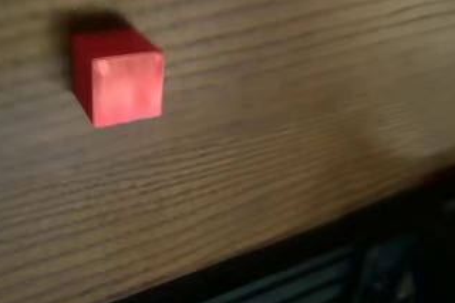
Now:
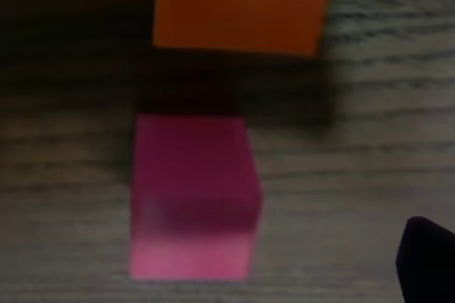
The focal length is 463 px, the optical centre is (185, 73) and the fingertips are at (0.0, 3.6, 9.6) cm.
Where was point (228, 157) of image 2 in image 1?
[135, 41]
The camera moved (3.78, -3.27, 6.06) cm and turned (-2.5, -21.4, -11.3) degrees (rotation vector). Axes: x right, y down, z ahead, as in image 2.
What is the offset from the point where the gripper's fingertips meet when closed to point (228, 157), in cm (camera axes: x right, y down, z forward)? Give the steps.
Match in image 1: (135, 41)
Lens distortion: small
Corrected for the turn = (135, 41) rotated by (2.5, 21.4, 11.3) degrees = (320, 27)
Parallax in y = 27 − 157 = -130 px
Pixels from centre = 27 − 73 = -46 px
Depth = (focal length × move down − pixels from centre × move ahead) ÷ parallax = (463 × (-3.27) − (-46) × 6.06) ÷ (-130) = (-1514.01 − (-278.76)) ÷ (-130) = -1235.25 ÷ (-130) = 9.5 cm
Right of the camera = (x − centre x) × depth ÷ focal length = (228 − 185) × 9.5 ÷ 463 = 0.9 cm
Down from the camera = (y − centre y) × depth ÷ focal length = (157 − 73) × 9.5 ÷ 463 = 1.7 cm
From the fingertips = (right, down, depth) − fingertips = (0.9, 1.7, 9.5) − (0.0, 3.6, 9.6) = (0.9, -1.9, -0.1) cm
Is that point where the fingertips would close? maybe
